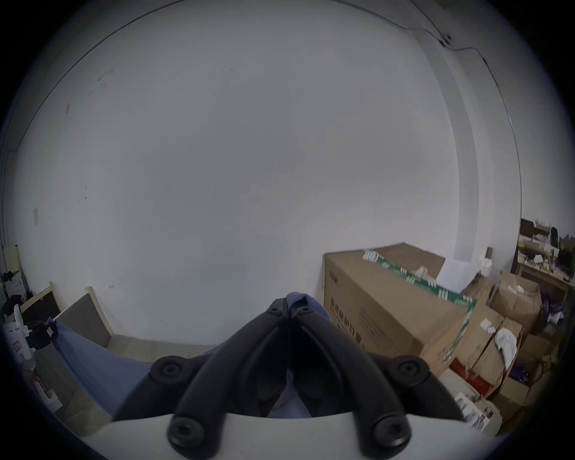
Query: Distance of pixel column 299, row 128 from camera < 30 centimetres?
Result: nope
Query: Would you say pixel column 346, row 289 lies more than 30 centimetres from where the camera is?
Result: yep
Query: Please compare pixel column 387, row 164 and pixel column 185, row 178 and say which is nearer to the camera. Answer in a sentence.
Result: Pixel column 185, row 178 is the nearer one.
Query: Can you tell how far pixel column 322, row 113 is from the camera? Answer in a sentence.
Result: The camera is 63.1 centimetres from pixel column 322, row 113.
Query: Depth of pixel column 245, row 191 from the viewer? Answer in a sentence.
Result: That's 64.6 centimetres.
Query: In this photo, does pixel column 365, row 130 lie less than 30 centimetres from the point the shot was taken from?
Result: nope
Query: what's the real distance pixel column 299, row 128 to pixel column 322, row 113
Tell me briefly.
Result: About 14.3 centimetres.
